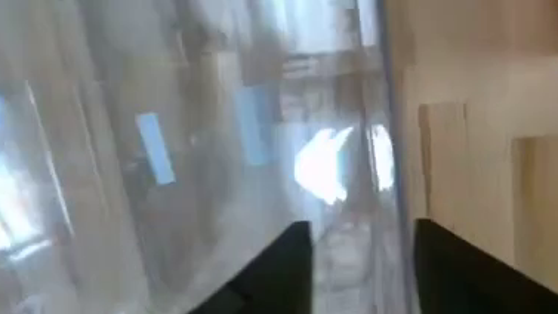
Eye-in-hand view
Input: From the camera's viewpoint, is the point at (x=54, y=255) closer in than the point at (x=369, y=3)? (Y/N)
Output: N.
Input: How far are the point at (x=54, y=255) and the point at (x=369, y=3) from each other?
Output: Roughly 251 millimeters.
Input: the depth at the point at (x=495, y=203)?
Output: Roughly 252 millimeters.
Input: Camera distance of the point at (x=536, y=97)?
Output: Roughly 233 millimeters.
Input: What depth does the camera see the point at (x=437, y=25) at?
Output: Roughly 234 millimeters.
Input: I'm wondering how far the point at (x=536, y=97) is from the point at (x=495, y=203).
Output: Roughly 61 millimeters.
